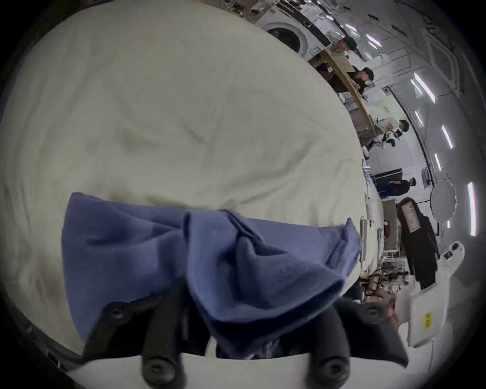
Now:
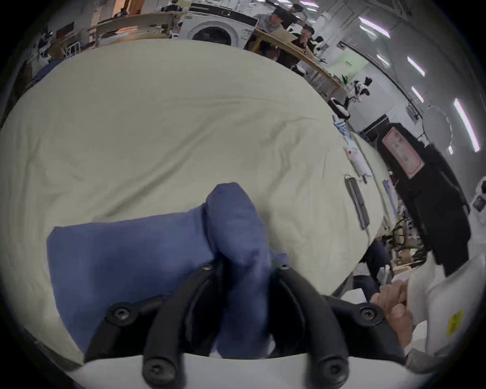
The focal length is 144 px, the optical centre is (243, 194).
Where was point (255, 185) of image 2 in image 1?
[326, 208]
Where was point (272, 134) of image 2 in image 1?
[336, 169]
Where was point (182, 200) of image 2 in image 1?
[296, 206]
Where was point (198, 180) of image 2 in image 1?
[304, 194]
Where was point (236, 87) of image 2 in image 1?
[318, 114]
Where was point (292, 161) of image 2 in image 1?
[342, 196]
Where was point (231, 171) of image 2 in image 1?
[318, 193]
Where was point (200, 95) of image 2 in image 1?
[301, 112]
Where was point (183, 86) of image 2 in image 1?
[289, 94]
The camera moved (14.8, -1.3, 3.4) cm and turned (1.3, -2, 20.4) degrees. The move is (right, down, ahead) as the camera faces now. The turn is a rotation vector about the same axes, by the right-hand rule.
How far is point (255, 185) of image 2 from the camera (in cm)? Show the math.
Same point in image 1: (326, 208)
Lens distortion: too large to triangulate
Estimated depth: about 20.1 cm
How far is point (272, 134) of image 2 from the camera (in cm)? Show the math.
Same point in image 1: (336, 169)
Lens distortion: too large to triangulate
Estimated depth: about 26.8 cm
